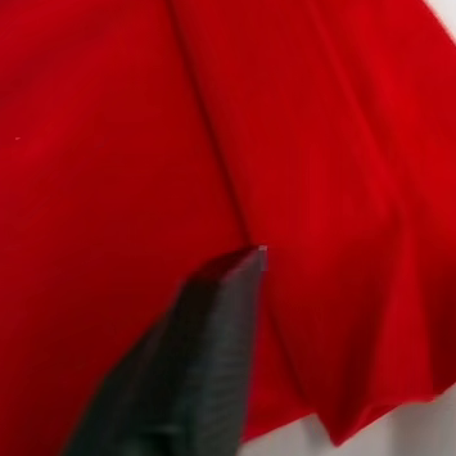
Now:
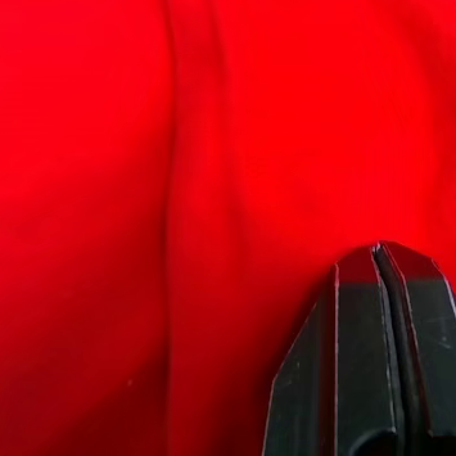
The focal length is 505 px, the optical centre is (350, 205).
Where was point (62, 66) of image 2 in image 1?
out of view
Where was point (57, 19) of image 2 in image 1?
out of view
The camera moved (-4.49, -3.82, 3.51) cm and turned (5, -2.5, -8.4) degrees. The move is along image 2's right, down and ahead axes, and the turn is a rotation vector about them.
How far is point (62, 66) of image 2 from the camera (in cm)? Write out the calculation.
Same point in image 1: out of view, so can't triangulate
Estimated depth ≈ 11.1 cm
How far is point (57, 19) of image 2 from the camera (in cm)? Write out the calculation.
Same point in image 1: out of view, so can't triangulate
Estimated depth ≈ 11.7 cm
